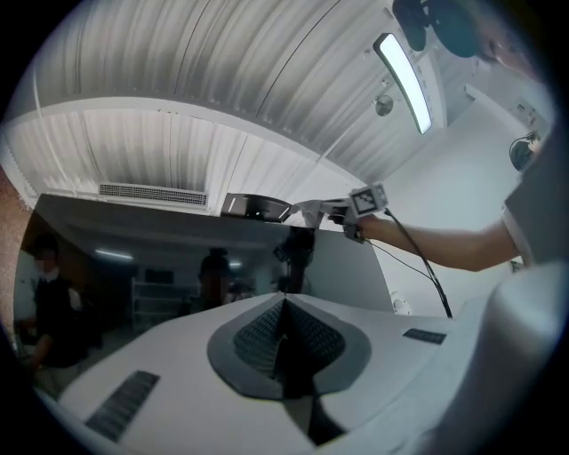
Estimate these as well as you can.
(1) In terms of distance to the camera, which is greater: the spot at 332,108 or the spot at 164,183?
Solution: the spot at 164,183
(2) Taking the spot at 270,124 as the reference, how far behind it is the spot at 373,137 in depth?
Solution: approx. 0.27 m
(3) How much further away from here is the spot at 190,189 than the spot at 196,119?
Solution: approx. 0.79 m
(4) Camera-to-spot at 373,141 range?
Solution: approx. 1.57 m
